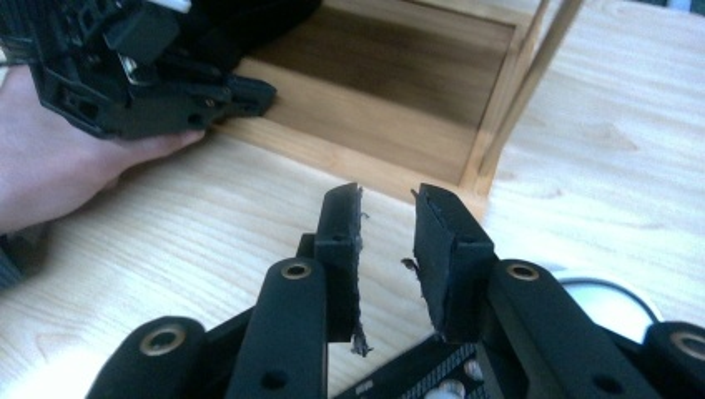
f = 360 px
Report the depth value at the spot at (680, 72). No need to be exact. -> 31 centimetres
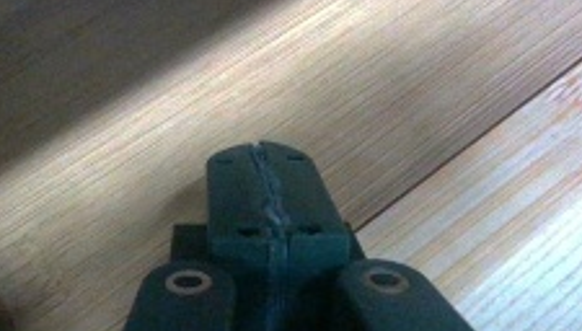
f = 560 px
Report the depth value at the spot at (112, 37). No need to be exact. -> 14 centimetres
